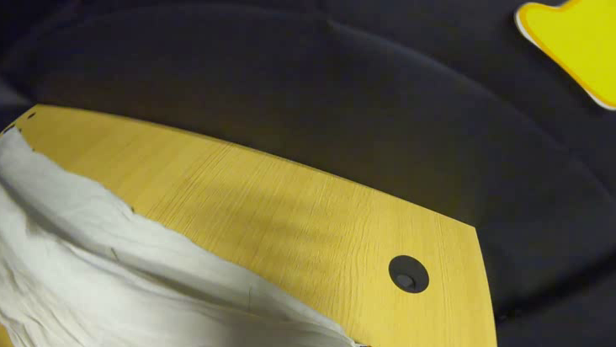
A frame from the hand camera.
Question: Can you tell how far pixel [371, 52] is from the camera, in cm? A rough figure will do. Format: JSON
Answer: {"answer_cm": 21}

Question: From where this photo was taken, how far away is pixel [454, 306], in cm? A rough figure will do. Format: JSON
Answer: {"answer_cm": 25}

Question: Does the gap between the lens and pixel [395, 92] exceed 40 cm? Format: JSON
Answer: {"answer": false}

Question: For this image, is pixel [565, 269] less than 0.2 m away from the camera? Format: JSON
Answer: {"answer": false}

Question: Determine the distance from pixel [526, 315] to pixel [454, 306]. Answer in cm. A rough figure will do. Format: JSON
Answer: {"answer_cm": 25}

